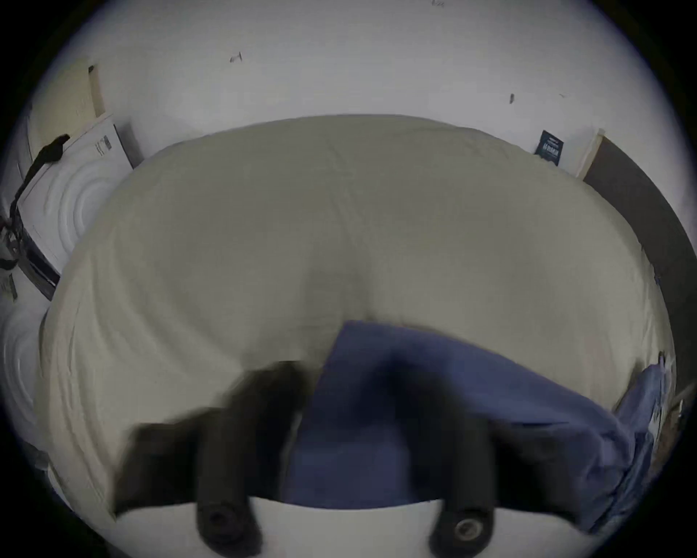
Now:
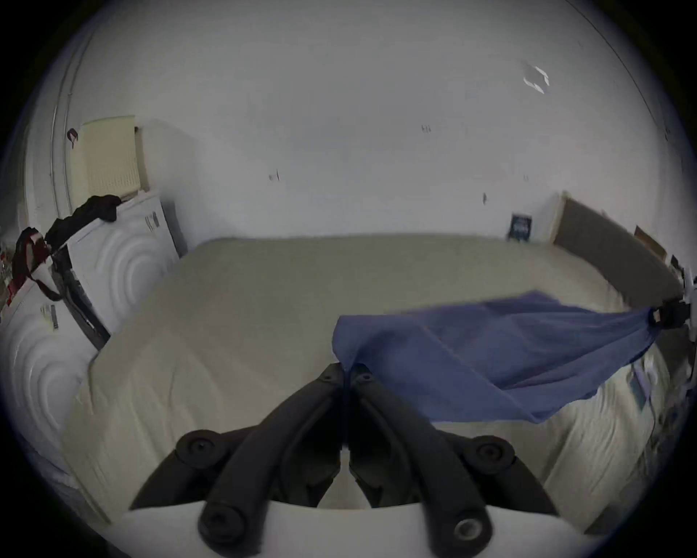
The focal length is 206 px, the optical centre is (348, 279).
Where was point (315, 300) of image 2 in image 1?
[247, 172]
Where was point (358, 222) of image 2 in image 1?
[343, 102]
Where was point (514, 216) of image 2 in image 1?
[545, 133]
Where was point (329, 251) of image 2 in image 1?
[295, 127]
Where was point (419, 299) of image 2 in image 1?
[423, 172]
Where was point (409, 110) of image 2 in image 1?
out of view
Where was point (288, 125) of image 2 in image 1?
[255, 4]
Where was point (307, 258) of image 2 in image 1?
[262, 135]
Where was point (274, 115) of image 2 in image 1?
out of view
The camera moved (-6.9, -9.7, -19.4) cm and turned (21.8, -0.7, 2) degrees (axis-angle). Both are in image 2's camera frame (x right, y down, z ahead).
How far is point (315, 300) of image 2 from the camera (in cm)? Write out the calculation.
Match in image 1: (247, 172)
Lens distortion: too large to triangulate
Estimated depth ≈ 48.8 cm
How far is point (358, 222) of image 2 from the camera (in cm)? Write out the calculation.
Match in image 1: (343, 102)
Lens distortion: too large to triangulate
Estimated depth ≈ 88.9 cm
